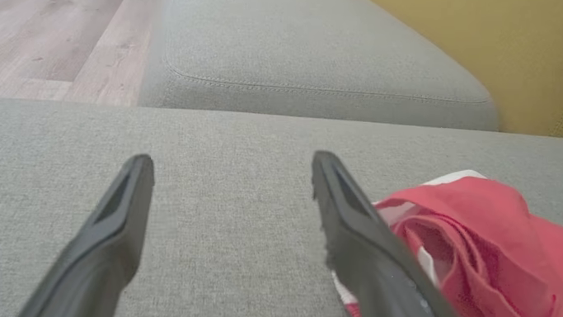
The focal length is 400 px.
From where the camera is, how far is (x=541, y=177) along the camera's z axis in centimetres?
38.4

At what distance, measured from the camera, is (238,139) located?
351 millimetres

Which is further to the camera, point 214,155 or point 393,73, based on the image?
point 393,73

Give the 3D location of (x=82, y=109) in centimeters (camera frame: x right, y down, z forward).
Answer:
(-18.9, -4.6, 36.0)

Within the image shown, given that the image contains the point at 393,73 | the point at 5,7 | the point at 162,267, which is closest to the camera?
the point at 162,267

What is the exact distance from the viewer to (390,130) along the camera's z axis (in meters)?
0.435

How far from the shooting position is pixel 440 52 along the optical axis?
0.796 m

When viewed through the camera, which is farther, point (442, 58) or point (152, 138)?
point (442, 58)

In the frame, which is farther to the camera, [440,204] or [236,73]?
[236,73]

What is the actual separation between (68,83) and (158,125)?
93.1cm

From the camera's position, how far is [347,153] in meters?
0.365

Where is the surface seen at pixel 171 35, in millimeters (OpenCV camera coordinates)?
(-179, -201, 632)

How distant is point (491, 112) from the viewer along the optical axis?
683 mm

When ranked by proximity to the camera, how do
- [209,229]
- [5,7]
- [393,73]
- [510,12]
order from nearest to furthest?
[209,229]
[393,73]
[510,12]
[5,7]

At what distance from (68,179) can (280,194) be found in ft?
0.491

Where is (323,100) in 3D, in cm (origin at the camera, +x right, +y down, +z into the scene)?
(5.8, -8.3, 58.1)

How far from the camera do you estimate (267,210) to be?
27.4 cm

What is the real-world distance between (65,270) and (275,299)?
167mm

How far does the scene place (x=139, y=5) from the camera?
1.856 metres

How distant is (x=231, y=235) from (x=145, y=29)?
1566 millimetres

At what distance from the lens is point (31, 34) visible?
1.340 meters

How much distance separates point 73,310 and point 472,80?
748 millimetres

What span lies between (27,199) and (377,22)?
74.6 cm
